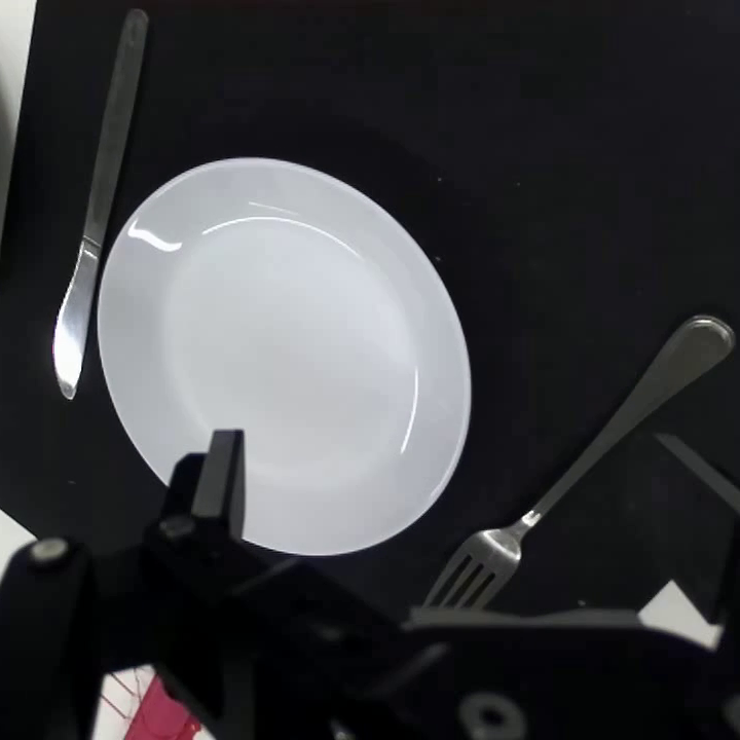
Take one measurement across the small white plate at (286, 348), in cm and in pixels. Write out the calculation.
Real size ≈ 18.8 cm
Edges: (119, 235), (453, 472)
Apparent size = √((453 − 119)² + (472 − 235)²) = 410 px
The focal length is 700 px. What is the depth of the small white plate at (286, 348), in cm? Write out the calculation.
Distance = focal length × real size ÷ apparent size = 700 × 18.8 ÷ 410 = 32.1 cm
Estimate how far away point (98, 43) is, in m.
0.323
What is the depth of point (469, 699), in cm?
7.3
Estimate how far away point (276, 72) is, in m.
0.290
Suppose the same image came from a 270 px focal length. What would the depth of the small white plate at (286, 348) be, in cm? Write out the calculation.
Distance = focal length × real size ÷ apparent size = 270 × 18.8 ÷ 410 = 12.4 cm
